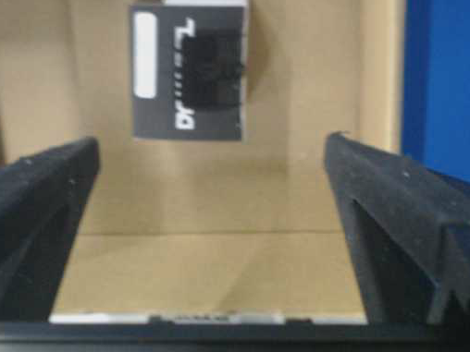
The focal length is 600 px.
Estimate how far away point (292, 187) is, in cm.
31.3
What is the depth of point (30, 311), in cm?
12.9
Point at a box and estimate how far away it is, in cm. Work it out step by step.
Location: (188, 32)
Edges: (131, 64), (245, 64)
Span in the image = 245 − 131 = 114 px
Real span ≈ 4.6 cm
Distance = focal length × real span ÷ span in the image = 600 × 4.6 ÷ 114 = 24.2 cm
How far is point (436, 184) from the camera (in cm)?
10.9
